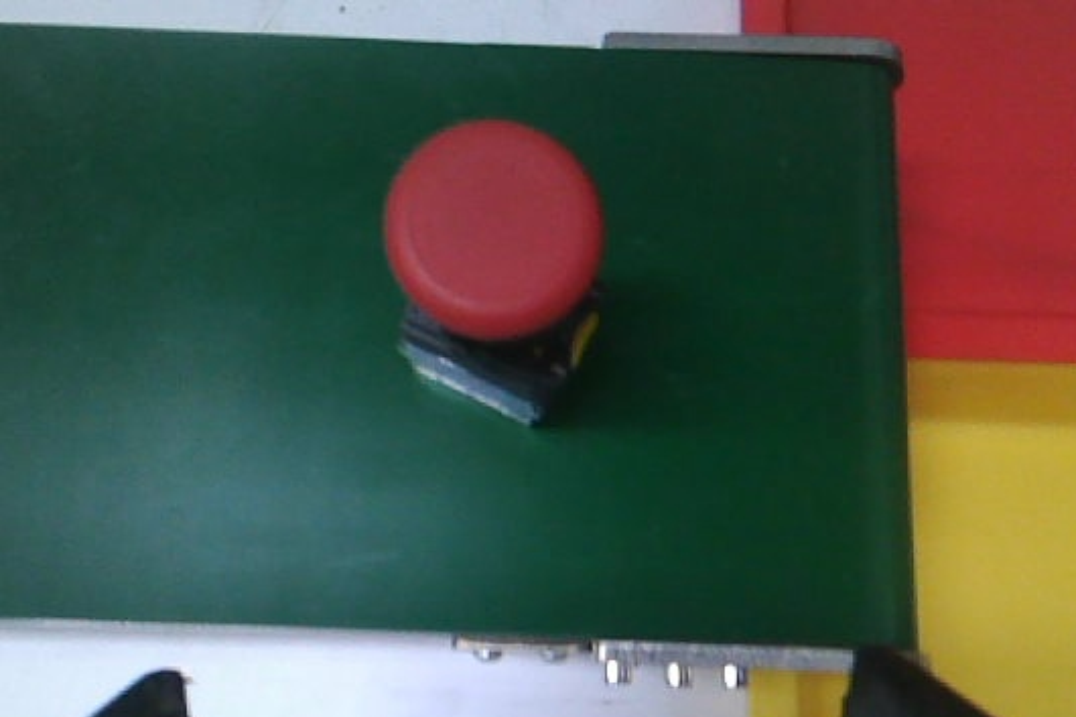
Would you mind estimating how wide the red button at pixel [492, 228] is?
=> 39mm
